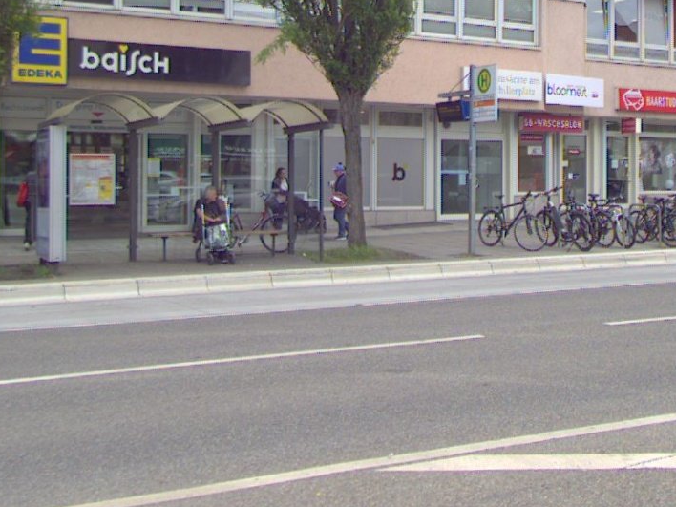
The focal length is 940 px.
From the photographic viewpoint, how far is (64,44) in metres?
19.1

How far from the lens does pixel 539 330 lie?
8.57 metres

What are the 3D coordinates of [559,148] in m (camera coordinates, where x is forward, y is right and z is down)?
(29.45, 7.01, -3.21)

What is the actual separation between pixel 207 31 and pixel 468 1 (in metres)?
7.33

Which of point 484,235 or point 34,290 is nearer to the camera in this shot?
point 34,290

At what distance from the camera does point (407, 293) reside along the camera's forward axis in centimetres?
1155

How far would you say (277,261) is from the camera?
15.4 m

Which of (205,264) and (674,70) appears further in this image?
(674,70)

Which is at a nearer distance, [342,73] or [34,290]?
[34,290]

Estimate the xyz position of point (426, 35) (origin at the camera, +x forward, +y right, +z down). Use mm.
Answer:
(23078, 2209, -5226)

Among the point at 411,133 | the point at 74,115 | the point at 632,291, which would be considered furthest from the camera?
the point at 411,133

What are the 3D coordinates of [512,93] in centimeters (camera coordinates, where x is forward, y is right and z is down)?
(2435, 459, -405)

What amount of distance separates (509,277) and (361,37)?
4.99 metres

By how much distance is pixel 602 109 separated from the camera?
2750 cm

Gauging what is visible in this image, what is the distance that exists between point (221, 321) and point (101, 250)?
321 inches

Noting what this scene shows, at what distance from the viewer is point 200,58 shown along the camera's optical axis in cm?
2038

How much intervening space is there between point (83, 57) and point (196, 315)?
1103cm

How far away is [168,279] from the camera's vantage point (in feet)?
44.4

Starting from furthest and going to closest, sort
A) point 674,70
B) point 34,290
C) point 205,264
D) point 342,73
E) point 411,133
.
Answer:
point 674,70, point 411,133, point 342,73, point 205,264, point 34,290

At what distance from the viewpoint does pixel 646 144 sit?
2946 centimetres

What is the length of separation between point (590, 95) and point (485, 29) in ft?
13.5

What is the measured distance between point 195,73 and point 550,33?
1070 centimetres

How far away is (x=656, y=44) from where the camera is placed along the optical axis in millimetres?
28487
